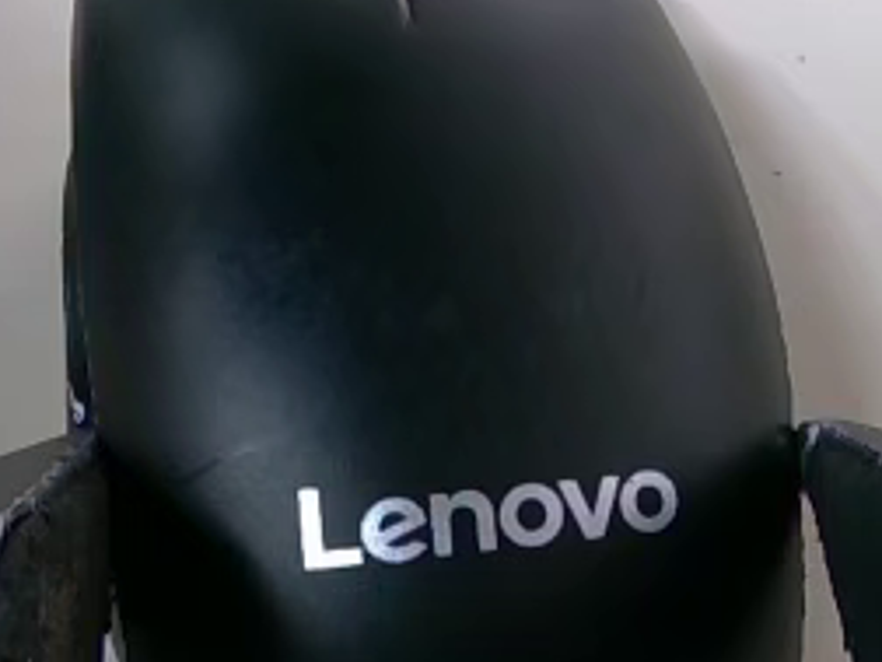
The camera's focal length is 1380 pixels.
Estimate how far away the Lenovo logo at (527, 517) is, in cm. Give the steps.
Physical span ≈ 2.5 cm
Opposite edges: (299, 529), (676, 510)
Span in pixels = √((676 - 299)² + (529 - 510)²) = 377 px
Distance = focal length · physical span / span in pixels = 1380 · 2.5 / 377 = 9.2 cm
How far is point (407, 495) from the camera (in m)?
0.091
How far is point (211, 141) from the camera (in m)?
0.108
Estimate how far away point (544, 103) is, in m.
0.109
